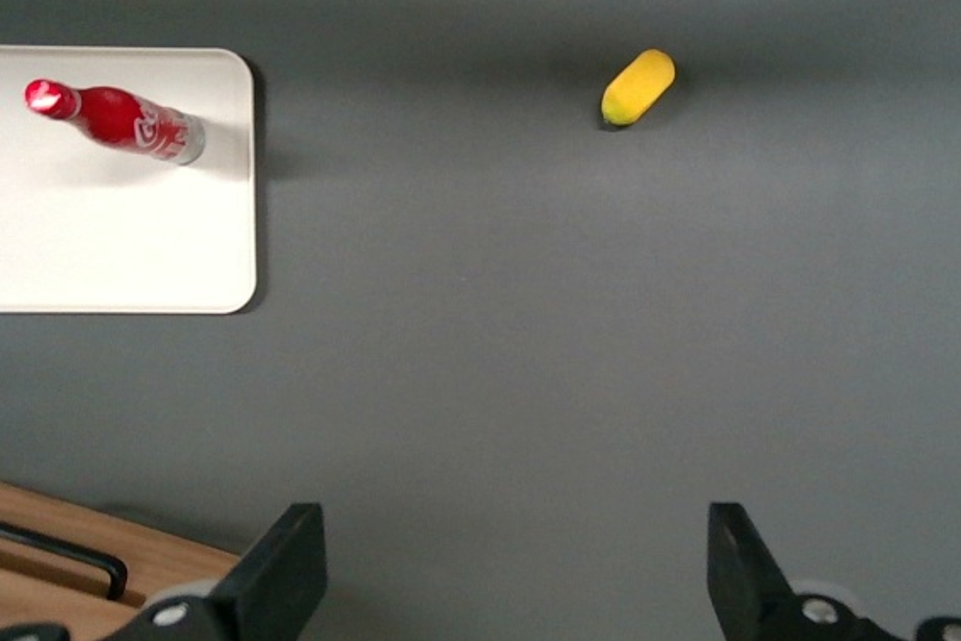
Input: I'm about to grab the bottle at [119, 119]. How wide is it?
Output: Approximately 1.8 inches.
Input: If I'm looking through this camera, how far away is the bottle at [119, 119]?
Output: Roughly 21.0 inches.
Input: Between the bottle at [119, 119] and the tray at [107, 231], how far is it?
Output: Close to 7.3 inches.
